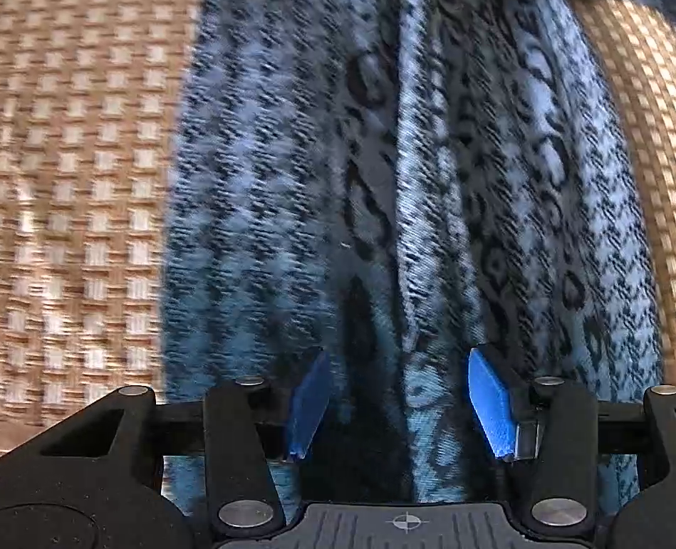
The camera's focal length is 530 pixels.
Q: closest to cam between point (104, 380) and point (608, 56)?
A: Point (104, 380)
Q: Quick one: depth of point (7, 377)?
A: 17.1cm
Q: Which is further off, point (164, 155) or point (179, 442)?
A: Point (164, 155)
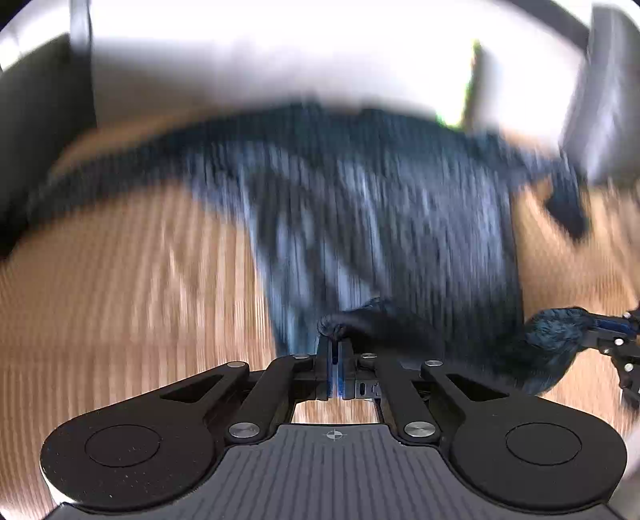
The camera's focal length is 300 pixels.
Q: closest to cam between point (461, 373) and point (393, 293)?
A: Point (461, 373)
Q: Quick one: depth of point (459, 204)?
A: 33.9cm
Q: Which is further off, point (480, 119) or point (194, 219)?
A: Point (480, 119)
